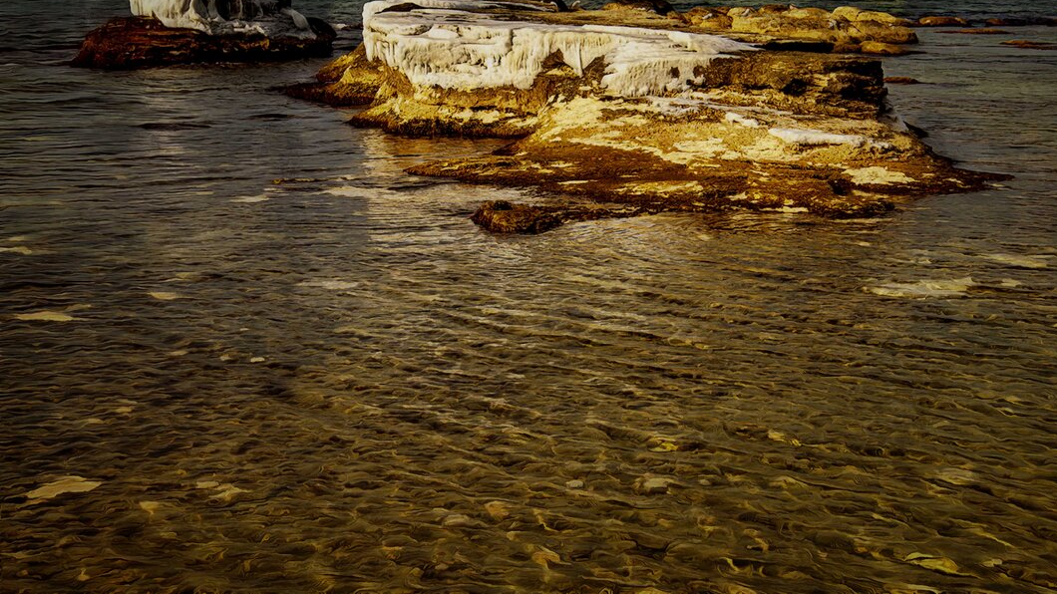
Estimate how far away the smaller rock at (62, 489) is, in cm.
283.6
